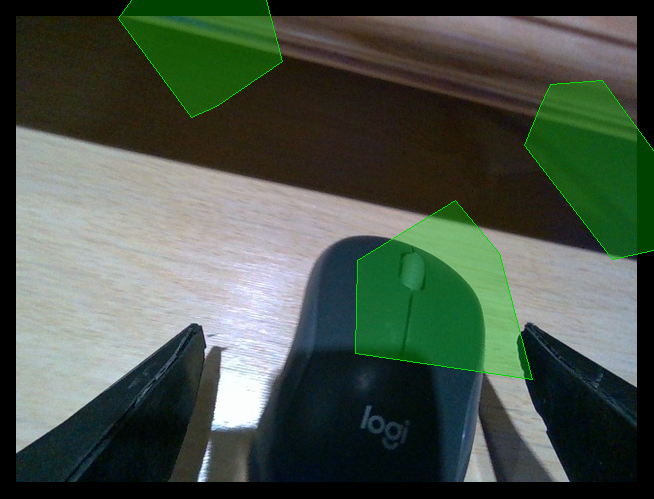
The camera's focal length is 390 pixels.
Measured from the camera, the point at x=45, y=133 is 0.150m away.
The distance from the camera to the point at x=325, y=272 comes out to 0.112m.
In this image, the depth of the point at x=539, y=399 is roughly 0.093m.
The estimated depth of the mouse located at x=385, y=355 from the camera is 0.094m.
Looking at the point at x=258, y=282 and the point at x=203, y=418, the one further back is the point at x=258, y=282.
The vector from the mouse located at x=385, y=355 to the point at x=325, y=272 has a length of 0.030m.
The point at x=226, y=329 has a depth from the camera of 0.125m.
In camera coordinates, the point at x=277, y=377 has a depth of 0.120m.
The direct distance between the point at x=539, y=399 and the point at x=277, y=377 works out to 0.072m.
